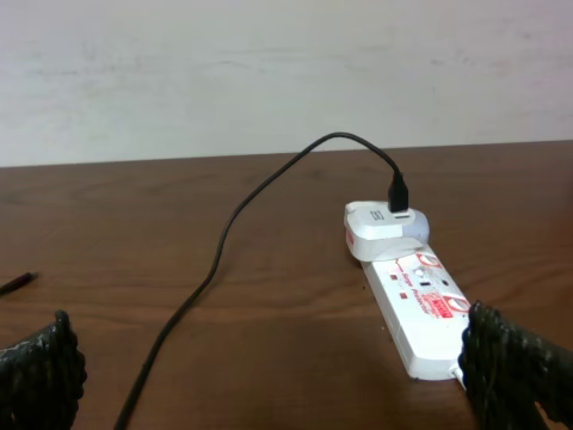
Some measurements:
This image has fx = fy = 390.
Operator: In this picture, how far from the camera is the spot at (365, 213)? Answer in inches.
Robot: 13.9 in
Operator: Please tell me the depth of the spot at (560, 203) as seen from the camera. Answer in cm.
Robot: 47.8 cm
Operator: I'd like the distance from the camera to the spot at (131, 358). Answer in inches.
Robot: 11.3 in
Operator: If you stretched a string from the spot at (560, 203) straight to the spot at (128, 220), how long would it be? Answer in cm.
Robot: 51.7 cm
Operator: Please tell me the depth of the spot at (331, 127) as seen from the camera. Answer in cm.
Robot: 60.8 cm
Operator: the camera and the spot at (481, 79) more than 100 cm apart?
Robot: Nope
